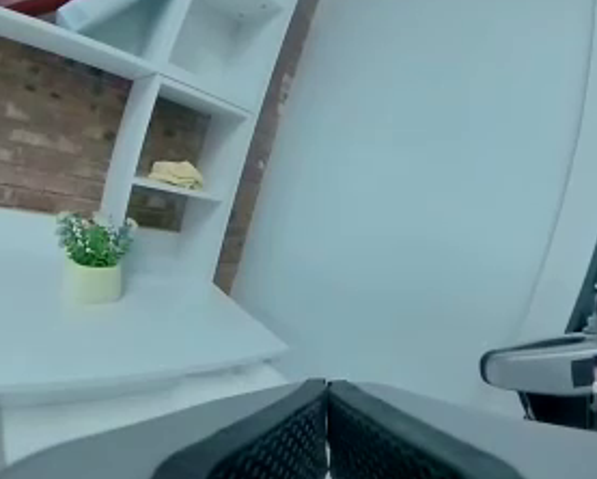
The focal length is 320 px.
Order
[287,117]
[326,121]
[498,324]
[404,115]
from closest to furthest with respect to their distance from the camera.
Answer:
[498,324]
[404,115]
[326,121]
[287,117]

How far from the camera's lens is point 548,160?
2.059ft

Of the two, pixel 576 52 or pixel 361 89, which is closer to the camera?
pixel 576 52

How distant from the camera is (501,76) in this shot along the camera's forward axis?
71.1 cm

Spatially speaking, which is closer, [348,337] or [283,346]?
[283,346]

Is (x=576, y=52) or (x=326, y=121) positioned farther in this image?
(x=326, y=121)

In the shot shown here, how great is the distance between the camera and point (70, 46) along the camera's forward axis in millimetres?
592

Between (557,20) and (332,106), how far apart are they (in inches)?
30.22

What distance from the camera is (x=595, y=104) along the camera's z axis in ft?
1.740

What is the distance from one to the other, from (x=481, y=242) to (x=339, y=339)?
0.537 meters

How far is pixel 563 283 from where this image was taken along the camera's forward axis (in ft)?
1.898

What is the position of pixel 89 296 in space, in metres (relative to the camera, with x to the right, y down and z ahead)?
(-0.435, 0.122, 0.621)

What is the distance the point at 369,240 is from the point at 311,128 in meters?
0.507

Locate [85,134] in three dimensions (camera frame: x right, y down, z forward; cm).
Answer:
(-64.7, -30.6, 86.7)

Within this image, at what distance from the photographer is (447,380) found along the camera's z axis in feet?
2.520

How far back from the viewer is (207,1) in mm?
869

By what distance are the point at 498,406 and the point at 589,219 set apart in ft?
1.596

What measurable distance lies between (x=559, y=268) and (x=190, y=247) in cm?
101.5

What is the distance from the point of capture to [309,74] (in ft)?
4.038

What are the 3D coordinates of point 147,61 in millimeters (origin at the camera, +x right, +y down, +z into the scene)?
(-349, -399, 651)

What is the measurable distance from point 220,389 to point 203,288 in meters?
0.309

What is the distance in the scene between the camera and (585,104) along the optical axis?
54.8 centimetres

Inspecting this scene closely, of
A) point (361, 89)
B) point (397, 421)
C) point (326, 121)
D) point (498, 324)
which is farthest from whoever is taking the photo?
point (326, 121)
